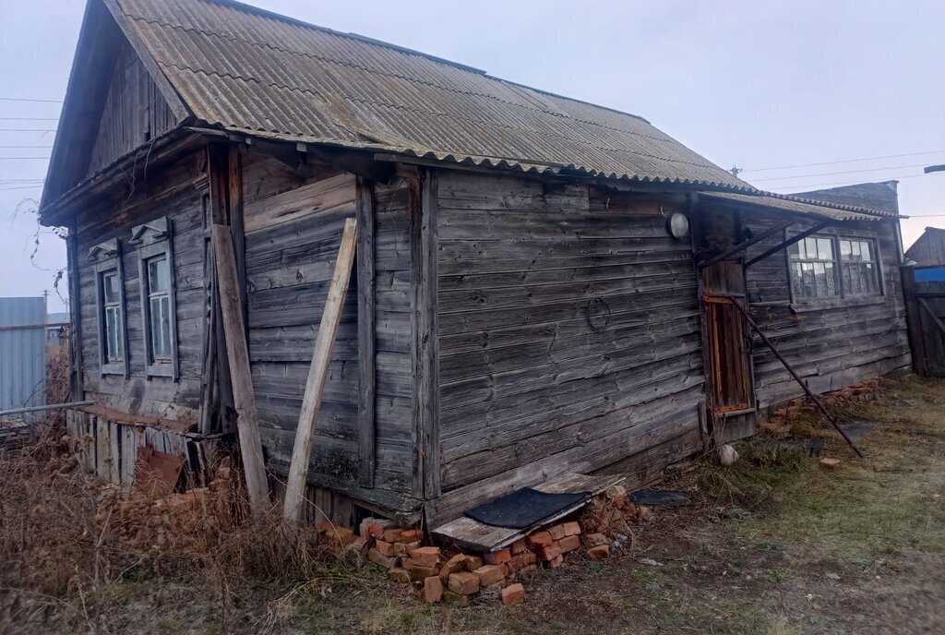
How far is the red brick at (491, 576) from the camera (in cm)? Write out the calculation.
Opposite edges: (472, 571), (505, 571)
Physical size ~ 22.3 cm
Size in pixels = 505 - 472 = 33 px
Focal length ~ 630 px
Depth = focal length * physical size / size in pixels = 630 * 22.3 / 33 = 425.7 cm
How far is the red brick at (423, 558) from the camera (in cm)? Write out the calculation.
Opposite edges: (410, 555), (440, 555)
Physical size ~ 20.8 cm
Size in pixels = 440 - 410 = 30 px
Depth = focal length * physical size / size in pixels = 630 * 20.8 / 30 = 436.8 cm
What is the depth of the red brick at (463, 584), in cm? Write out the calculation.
Opposite edges: (447, 583), (479, 583)
Physical size ~ 21.2 cm
Size in pixels = 479 - 447 = 32 px
Depth = focal length * physical size / size in pixels = 630 * 21.2 / 32 = 417.4 cm
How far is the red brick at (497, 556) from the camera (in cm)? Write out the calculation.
Opposite edges: (484, 560), (511, 554)
Physical size ~ 18.9 cm
Size in pixels = sqrt((511 - 484)**2 + (560 - 554)**2) = 28 px
Depth = focal length * physical size / size in pixels = 630 * 18.9 / 28 = 425.2 cm
